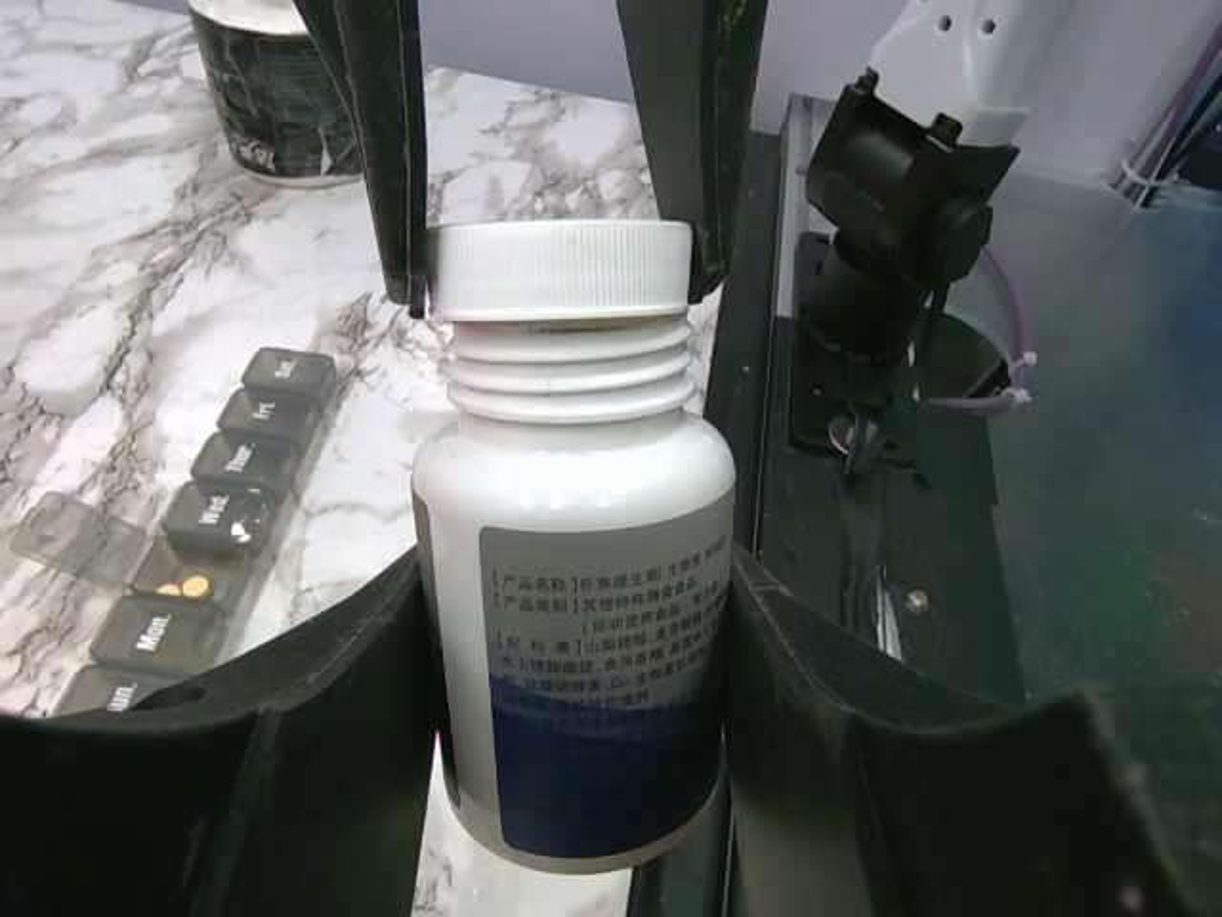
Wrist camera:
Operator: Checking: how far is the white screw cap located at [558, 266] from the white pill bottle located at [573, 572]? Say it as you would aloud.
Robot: four centimetres
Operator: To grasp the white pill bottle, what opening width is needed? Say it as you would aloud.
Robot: five centimetres
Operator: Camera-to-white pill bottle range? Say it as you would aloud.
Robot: ten centimetres
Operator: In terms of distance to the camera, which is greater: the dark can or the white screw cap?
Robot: the dark can
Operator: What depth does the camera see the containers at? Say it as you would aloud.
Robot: thirty-one centimetres
